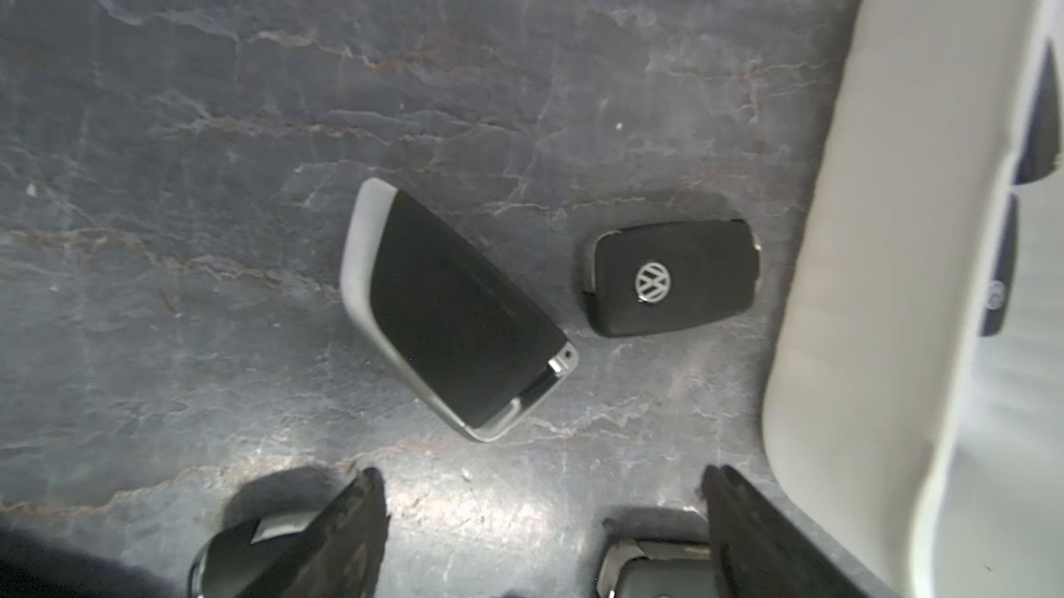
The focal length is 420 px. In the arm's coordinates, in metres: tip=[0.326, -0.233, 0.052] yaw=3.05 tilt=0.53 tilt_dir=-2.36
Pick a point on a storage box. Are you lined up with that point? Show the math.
Storage box: at (890, 193)
Going straight down, the gripper lands at: (508, 423)
Offset right in the image: about 0.109 m
Offset up in the image: about 0.062 m
Image right, in the arm's axes = (cos(yaw), sin(yaw)) = (cos(3.05), sin(3.05)) = (-0.996, 0.091)
Image up, in the arm's axes = (-sin(yaw), cos(yaw)) = (-0.091, -0.996)
Move = offset right * image right + offset up * image up = 0.109 * (-0.996, 0.091) + 0.062 * (-0.091, -0.996) = (-0.114, -0.052) m
Target = tip + move = (0.326, -0.233) + (-0.114, -0.052) = (0.212, -0.285) m
Distance to move = sqrt((-0.114)^2 + (-0.052)^2) = 0.125 m
Lined up (within 0.02 m)? 0.125 >= 0.02, so no
